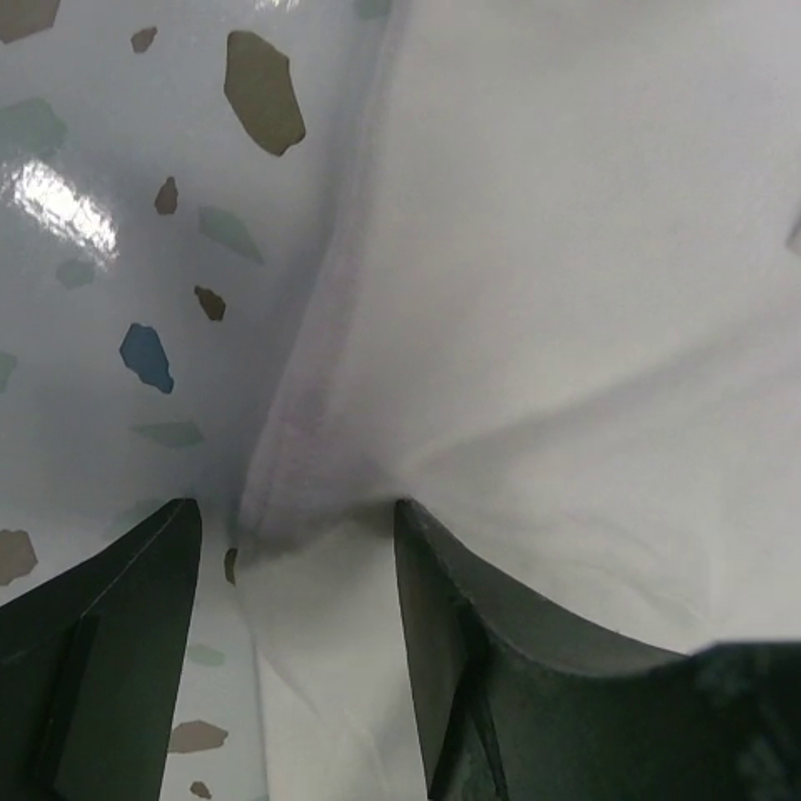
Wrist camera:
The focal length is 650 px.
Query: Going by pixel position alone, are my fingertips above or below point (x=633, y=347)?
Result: Below.
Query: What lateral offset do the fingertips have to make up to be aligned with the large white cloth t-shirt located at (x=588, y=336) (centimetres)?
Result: Right by 6.4 cm.
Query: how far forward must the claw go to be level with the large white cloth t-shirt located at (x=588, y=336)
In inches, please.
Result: 1.0 in.
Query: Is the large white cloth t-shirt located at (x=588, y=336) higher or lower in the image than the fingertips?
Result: Higher.
